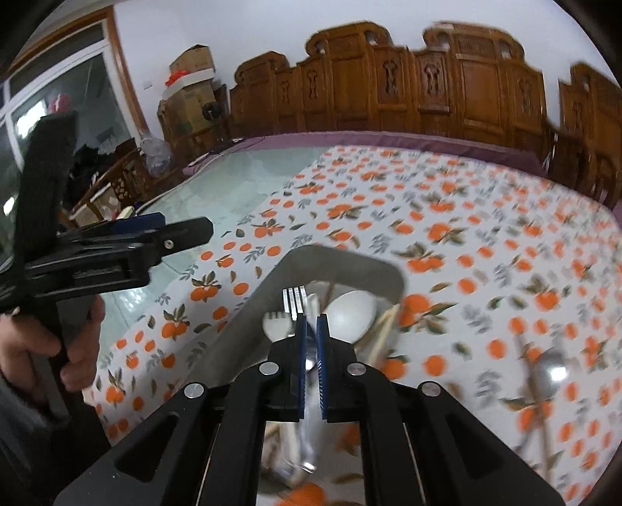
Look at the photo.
[request] the depth at the spot at (169, 118) (m)?
[reply] 1.410 metres
[request] Along the viewing direction, how far away is the spot at (513, 256) (m)?
[reply] 0.230 metres
[request] How far away does the spot at (166, 386) sit from the point where this was shot (m)?
[reply] 0.209 metres
[request] From the camera, how far is the spot at (280, 378) (m)?
[reply] 0.077 metres
[request] Guess how far the spot at (299, 259) is from the lens. (Unit: m)
[reply] 0.250 metres
